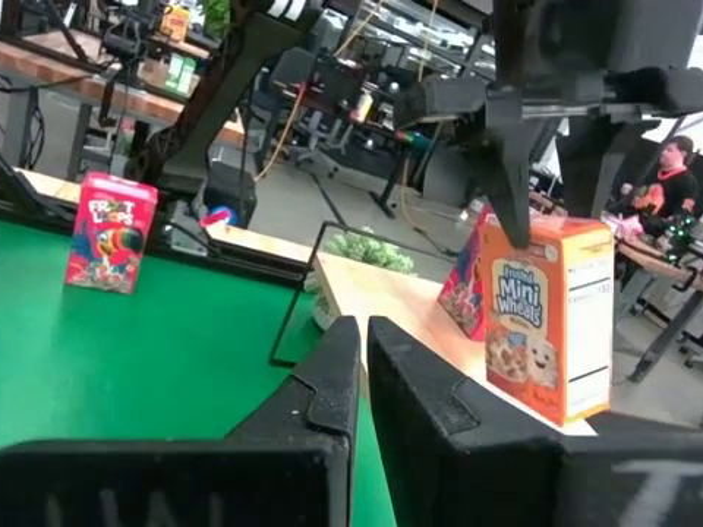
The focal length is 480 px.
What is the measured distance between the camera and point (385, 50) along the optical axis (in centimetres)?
437.4

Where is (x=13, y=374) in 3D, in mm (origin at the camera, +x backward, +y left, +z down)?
(-381, 281, 92)

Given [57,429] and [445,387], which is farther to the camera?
[57,429]

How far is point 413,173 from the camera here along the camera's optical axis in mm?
4906

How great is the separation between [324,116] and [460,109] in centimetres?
442.3

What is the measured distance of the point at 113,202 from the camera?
0.488m

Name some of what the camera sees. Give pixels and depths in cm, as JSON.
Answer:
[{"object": "pink-red box", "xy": [465, 287], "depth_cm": 46.8}]

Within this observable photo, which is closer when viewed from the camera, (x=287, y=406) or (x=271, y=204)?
(x=287, y=406)

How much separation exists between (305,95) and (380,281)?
13.685 ft

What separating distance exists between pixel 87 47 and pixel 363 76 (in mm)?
2968

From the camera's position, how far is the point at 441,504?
64mm

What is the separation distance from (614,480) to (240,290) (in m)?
0.645

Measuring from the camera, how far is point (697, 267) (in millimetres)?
2972

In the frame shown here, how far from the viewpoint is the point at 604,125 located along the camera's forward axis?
0.954 ft

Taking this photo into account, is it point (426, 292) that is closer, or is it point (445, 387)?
point (445, 387)

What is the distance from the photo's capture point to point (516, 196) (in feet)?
0.914

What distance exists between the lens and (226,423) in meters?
0.431

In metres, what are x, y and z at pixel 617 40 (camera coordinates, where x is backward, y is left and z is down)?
(-0.230, -0.126, -0.106)
